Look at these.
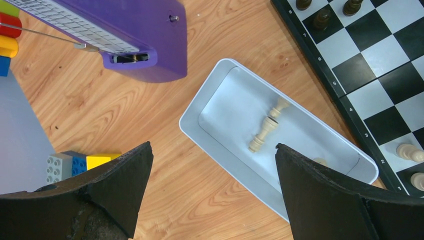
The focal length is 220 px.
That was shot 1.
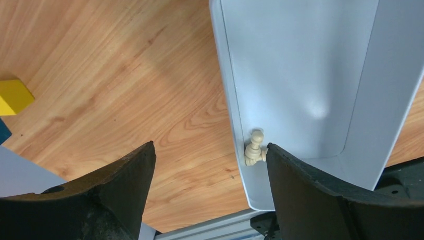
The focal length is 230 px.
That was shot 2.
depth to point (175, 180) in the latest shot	30cm.
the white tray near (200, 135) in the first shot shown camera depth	27cm.
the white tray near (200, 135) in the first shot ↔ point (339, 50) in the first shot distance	18cm.
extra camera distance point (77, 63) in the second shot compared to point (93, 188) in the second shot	12cm.
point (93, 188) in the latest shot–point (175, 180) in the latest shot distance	23cm.
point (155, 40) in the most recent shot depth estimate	18cm.
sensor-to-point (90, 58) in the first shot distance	36cm.
